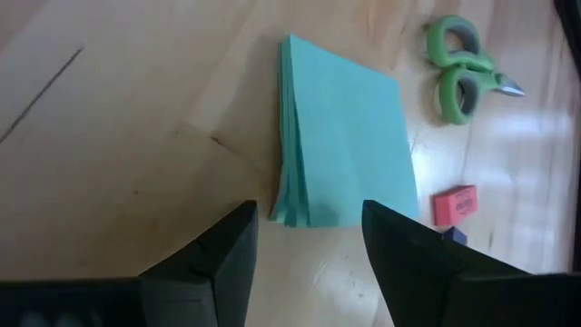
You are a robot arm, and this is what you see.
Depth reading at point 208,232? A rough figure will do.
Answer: 8 cm.
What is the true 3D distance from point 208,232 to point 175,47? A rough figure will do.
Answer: 6 cm.
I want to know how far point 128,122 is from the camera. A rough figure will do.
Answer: 9 cm.
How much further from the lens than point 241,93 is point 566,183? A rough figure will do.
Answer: 29 cm.
